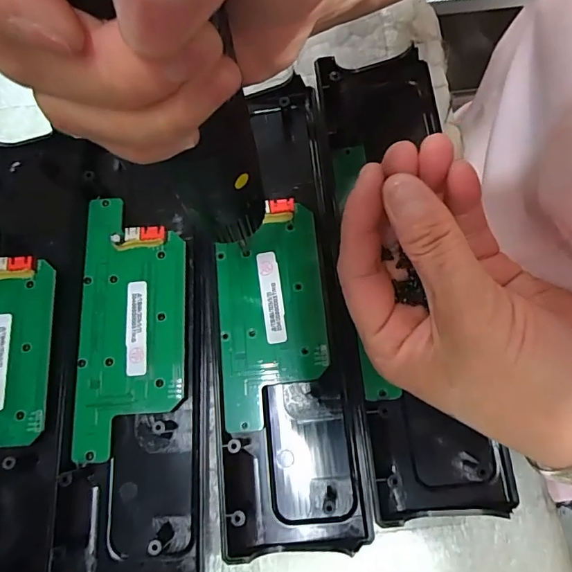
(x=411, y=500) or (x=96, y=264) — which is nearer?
(x=411, y=500)

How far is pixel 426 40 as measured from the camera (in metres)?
0.295

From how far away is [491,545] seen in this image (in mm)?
217

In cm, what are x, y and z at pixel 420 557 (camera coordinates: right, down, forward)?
(6.4, 12.8, 21.7)

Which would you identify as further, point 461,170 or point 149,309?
point 149,309

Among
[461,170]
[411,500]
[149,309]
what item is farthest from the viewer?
[149,309]

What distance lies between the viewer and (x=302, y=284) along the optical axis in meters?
0.244

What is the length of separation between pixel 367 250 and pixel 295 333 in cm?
8.1

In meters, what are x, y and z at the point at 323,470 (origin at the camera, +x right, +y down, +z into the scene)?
(0.018, 0.090, 0.226)

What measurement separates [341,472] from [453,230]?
134 mm

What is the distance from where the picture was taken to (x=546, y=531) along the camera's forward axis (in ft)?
0.716

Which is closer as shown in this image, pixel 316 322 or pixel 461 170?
pixel 461 170

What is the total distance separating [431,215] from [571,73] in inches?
2.21

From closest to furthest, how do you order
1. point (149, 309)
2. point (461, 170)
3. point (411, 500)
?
point (461, 170)
point (411, 500)
point (149, 309)

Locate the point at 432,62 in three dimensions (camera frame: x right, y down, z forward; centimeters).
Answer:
(9.3, -14.2, 29.2)

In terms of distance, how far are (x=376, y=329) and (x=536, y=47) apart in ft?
0.374

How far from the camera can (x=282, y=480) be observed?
0.227 metres

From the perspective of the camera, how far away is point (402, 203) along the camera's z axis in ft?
0.506

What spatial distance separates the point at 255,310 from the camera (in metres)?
0.242

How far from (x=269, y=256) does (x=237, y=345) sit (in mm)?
50

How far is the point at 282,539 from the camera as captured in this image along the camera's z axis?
21.7 cm

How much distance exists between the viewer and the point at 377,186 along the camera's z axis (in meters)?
0.156

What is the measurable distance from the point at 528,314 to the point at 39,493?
22.8 centimetres
